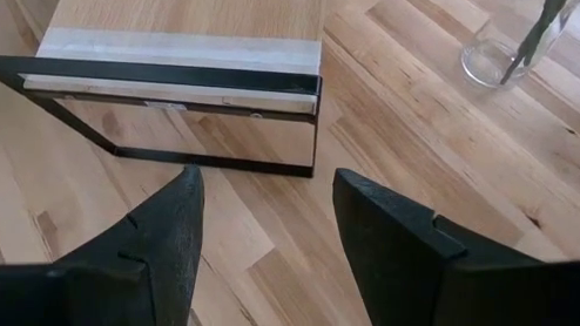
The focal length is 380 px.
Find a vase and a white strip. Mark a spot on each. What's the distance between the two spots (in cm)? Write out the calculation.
Vase: at (506, 49), depth ≈ 32.6 cm
White strip: at (274, 55), depth ≈ 23.5 cm
Gap across the image ≈ 21.1 cm
Depth gap = 32.6 - 23.5 = 9.1 cm
Distance = √(gap across the image² + depth gap²) = √(21.1² + 9.1²) = 23.0 cm
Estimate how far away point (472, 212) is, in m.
0.314
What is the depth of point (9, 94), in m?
0.446
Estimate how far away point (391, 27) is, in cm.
39.6
